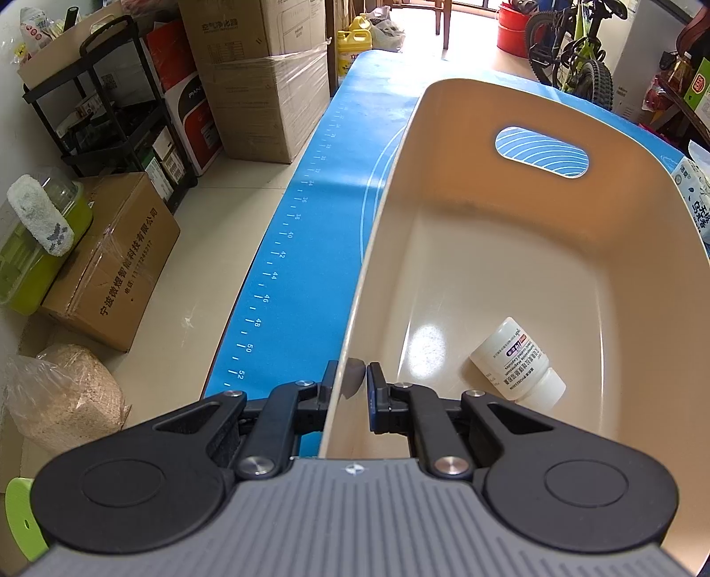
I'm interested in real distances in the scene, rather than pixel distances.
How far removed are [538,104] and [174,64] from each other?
34.44 inches

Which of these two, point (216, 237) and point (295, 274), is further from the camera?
point (216, 237)

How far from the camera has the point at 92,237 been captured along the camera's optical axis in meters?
0.547

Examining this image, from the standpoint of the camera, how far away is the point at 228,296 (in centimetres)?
72.9

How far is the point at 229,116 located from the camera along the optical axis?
2.643 feet

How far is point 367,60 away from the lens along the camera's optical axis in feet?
1.377

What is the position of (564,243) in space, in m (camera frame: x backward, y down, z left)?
(-0.248, -0.041, -0.181)

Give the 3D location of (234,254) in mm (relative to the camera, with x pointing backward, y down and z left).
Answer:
(-784, -90, 304)

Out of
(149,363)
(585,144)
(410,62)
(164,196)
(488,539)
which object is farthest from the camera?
(164,196)

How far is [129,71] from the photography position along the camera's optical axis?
55.6 centimetres

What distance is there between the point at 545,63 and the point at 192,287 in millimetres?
1185

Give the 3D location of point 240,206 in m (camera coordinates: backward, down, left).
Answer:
(-0.862, -0.233, 0.325)

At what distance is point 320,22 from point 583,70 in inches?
29.86

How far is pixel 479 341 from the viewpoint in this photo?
213 millimetres

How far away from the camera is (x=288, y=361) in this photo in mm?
207

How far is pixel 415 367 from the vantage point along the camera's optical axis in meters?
0.204

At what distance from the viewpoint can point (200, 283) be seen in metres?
0.746

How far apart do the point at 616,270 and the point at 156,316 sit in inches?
33.93

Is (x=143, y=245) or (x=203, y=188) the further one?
(x=203, y=188)

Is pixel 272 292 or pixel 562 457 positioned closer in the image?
pixel 562 457

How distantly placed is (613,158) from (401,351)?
0.218 meters

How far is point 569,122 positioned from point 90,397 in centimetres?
84.9

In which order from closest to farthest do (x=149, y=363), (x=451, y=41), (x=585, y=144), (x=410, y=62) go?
(x=585, y=144), (x=410, y=62), (x=149, y=363), (x=451, y=41)
